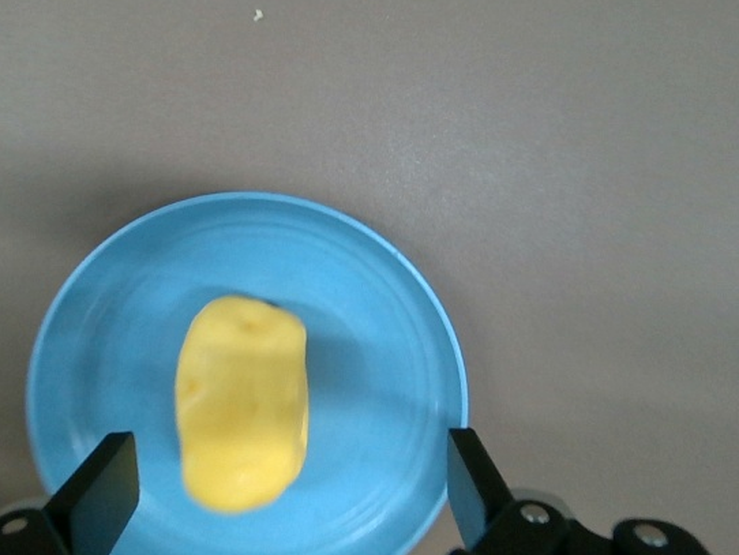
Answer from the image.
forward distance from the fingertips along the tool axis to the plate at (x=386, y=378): 3.3 inches.
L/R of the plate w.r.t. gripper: Right.
